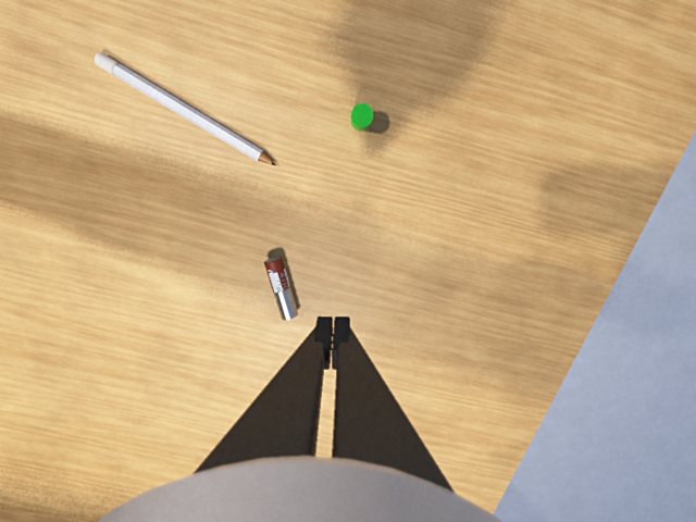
The horizontal and vertical correction to target the cap @ 361,116 is 1.5 cm right and 9.1 cm up.
The hand-frame displacement from the fingertips to the pencil @ 181,108 is 10.8 cm left, 9.8 cm up and 12.1 cm forward.
In the camera picture, the jaws need to travel toward the point at 419,40 by going up.
The gap from the gripper tips to the battery @ 281,288 is around 12.3 cm.
In the wrist view, the vertical jog that puts the tool tip in line with the point at 368,220 is 1.9 cm up.
In this image, the depth of the cap @ 361,116 is roughly 20.9 cm.
